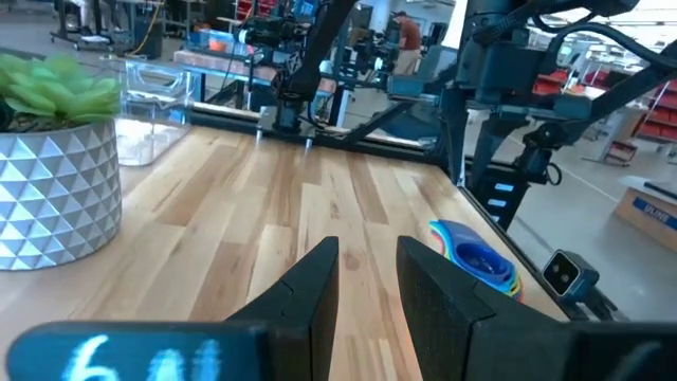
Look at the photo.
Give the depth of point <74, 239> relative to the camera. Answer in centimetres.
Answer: Roughly 30.7 centimetres from the viewpoint.
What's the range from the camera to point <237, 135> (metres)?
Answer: It's 0.718 metres away.
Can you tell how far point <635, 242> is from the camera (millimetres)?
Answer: 2881 millimetres.
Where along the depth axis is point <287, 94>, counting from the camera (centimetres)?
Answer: Estimated at 71.7 centimetres.
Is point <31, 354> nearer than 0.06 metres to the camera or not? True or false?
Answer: True.
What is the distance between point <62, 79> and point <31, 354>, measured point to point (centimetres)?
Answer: About 33.2 centimetres apart.
